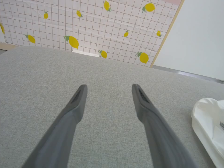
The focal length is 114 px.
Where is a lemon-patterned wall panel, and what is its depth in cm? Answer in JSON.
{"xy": [96, 28], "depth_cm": 84.2}
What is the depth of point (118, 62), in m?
0.457
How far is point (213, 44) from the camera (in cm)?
102.8
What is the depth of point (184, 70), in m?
1.203
